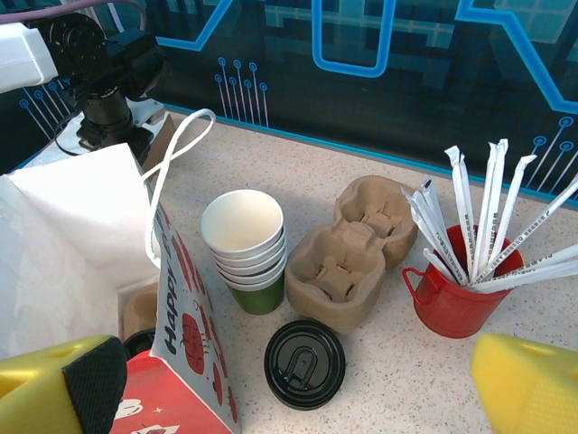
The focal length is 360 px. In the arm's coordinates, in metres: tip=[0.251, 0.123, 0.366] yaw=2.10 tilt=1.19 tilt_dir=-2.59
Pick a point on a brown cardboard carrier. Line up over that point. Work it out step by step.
Brown cardboard carrier: at (354, 256)
Where the gripper would land: below the image
Gap right in the image ≈ 0.059 m
Gap up in the image ≈ 0.222 m
Image right, in the arm's axes = (cos(yaw), sin(yaw)) = (cos(2.10), sin(2.10)) = (-0.505, 0.863)
Image up, in the arm's axes = (-sin(yaw), cos(yaw)) = (-0.863, -0.505)
Move = gap right · image right + gap up · image up = 0.059 · (-0.505, 0.863) + 0.222 · (-0.863, -0.505) = (-0.221, -0.061) m
Target = tip + move = (0.251, 0.123) + (-0.221, -0.061) = (0.030, 0.062) m
Length of the move = √((-0.221)² + (-0.061)²) = 0.229 m
Lined up already (within 0.02 m)? 0.229 ≥ 0.02, so no
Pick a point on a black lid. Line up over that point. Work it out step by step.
Black lid: at (306, 364)
Where the gripper would land: below the image
Gap right in the image ≈ -0.005 m
Gap up in the image ≈ 0.108 m
Image right, in the arm's axes = (cos(yaw), sin(yaw)) = (cos(2.10), sin(2.10)) = (-0.505, 0.863)
Image up, in the arm's axes = (-sin(yaw), cos(yaw)) = (-0.863, -0.505)
Move = gap right · image right + gap up · image up = -0.005 · (-0.505, 0.863) + 0.108 · (-0.863, -0.505) = (-0.091, -0.059) m
Target = tip + move = (0.251, 0.123) + (-0.091, -0.059) = (0.160, 0.064) m
Length of the move = √((-0.091)² + (-0.059)²) = 0.108 m
Lined up already (within 0.02 m)? 0.108 ≥ 0.02, so no
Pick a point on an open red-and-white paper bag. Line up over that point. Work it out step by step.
Open red-and-white paper bag: at (86, 245)
Where the gripper would land: below the image
Gap right in the image ≈ -0.240 m
Gap up in the image ≈ 0.201 m
Image right, in the arm's axes = (cos(yaw), sin(yaw)) = (cos(2.10), sin(2.10)) = (-0.505, 0.863)
Image up, in the arm's axes = (-sin(yaw), cos(yaw)) = (-0.863, -0.505)
Move = gap right · image right + gap up · image up = -0.240 · (-0.505, 0.863) + 0.201 · (-0.863, -0.505) = (-0.052, -0.309) m
Target = tip + move = (0.251, 0.123) + (-0.052, -0.309) = (0.199, -0.186) m
Length of the move = √((-0.052)² + (-0.309)²) = 0.313 m
Lined up already (within 0.02 m)? 0.313 ≥ 0.02, so no
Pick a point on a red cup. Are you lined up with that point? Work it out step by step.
Red cup: at (452, 303)
Where the gripper would land: below the image
Gap right in the image ≈ 0.160 m
Gap up in the image ≈ 0.157 m
Image right, in the arm's axes = (cos(yaw), sin(yaw)) = (cos(2.10), sin(2.10)) = (-0.505, 0.863)
Image up, in the arm's axes = (-sin(yaw), cos(yaw)) = (-0.863, -0.505)
Move = gap right · image right + gap up · image up = 0.160 · (-0.505, 0.863) + 0.157 · (-0.863, -0.505) = (-0.216, 0.059) m
Target = tip + move = (0.251, 0.123) + (-0.216, 0.059) = (0.035, 0.182) m
Length of the move = √((-0.216)² + 0.059²) = 0.224 m
Lined up (within 0.02 m)? 0.224 ≥ 0.02, so no
